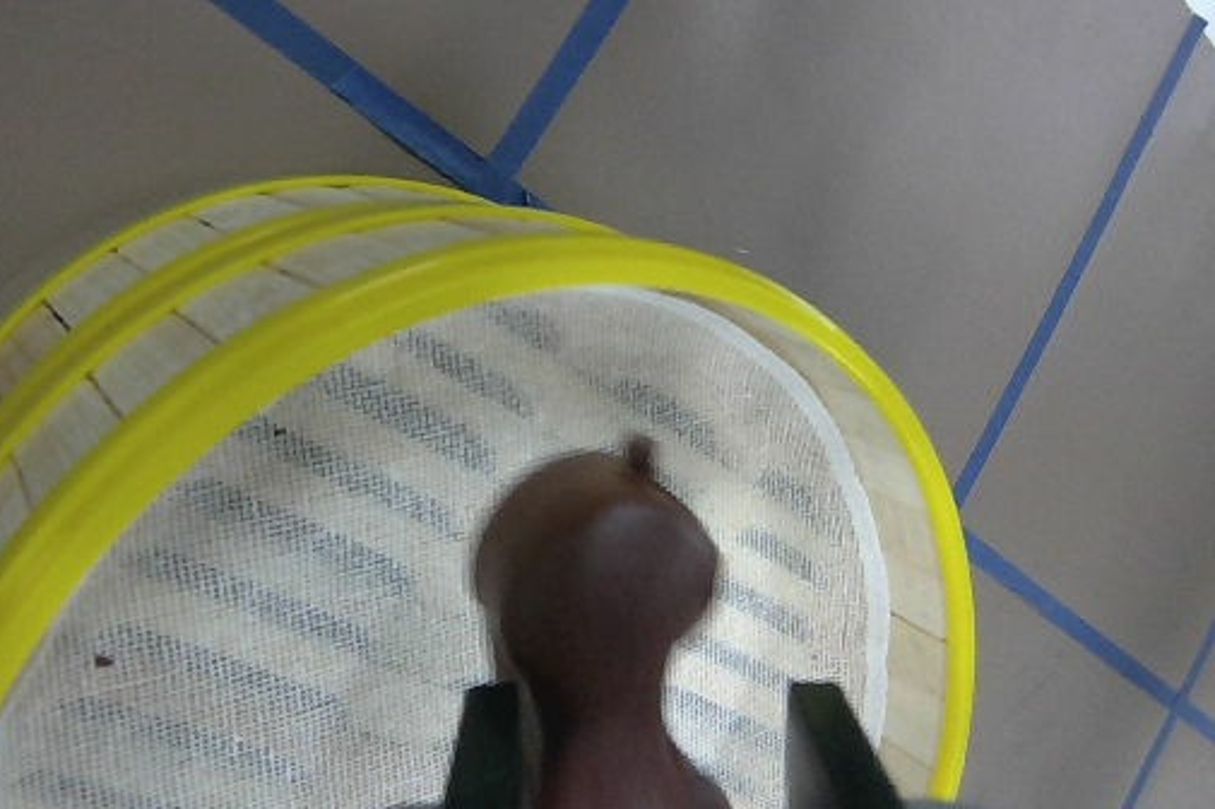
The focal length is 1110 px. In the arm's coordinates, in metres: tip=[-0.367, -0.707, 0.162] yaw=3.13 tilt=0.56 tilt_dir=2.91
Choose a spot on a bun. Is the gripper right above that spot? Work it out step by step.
Bun: at (595, 634)
Spot straight below the gripper: (649, 747)
Error right in the image: about -0.007 m
Error up in the image: about 0.018 m
Image right, in the arm's axes = (cos(yaw), sin(yaw)) = (cos(3.13), sin(3.13)) = (-1.000, 0.012)
Image up, in the arm's axes = (-sin(yaw), cos(yaw)) = (-0.012, -1.000)
Move = error right * image right + error up * image up = -0.007 * (-1.000, 0.012) + 0.018 * (-0.012, -1.000) = (0.007, -0.018) m
Target = tip + move = (-0.367, -0.707) + (0.007, -0.018) = (-0.360, -0.725) m
Length of the move = sqrt(0.007^2 + (-0.018)^2) = 0.019 m
Lined up (within 0.02 m)? 0.019 < 0.02, so yes
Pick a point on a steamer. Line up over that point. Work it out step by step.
Steamer: at (393, 285)
Spot straight below the gripper: (649, 747)
Error right in the image: about -0.020 m
Error up in the image: about 0.064 m
Image right, in the arm's axes = (cos(yaw), sin(yaw)) = (cos(3.13), sin(3.13)) = (-1.000, 0.012)
Image up, in the arm's axes = (-sin(yaw), cos(yaw)) = (-0.012, -1.000)
Move = error right * image right + error up * image up = -0.020 * (-1.000, 0.012) + 0.064 * (-0.012, -1.000) = (0.019, -0.064) m
Target = tip + move = (-0.367, -0.707) + (0.019, -0.064) = (-0.348, -0.771) m
Length of the move = sqrt(0.019^2 + (-0.064)^2) = 0.067 m
Lined up before moving (within 0.02 m)? 0.067 >= 0.02, so no
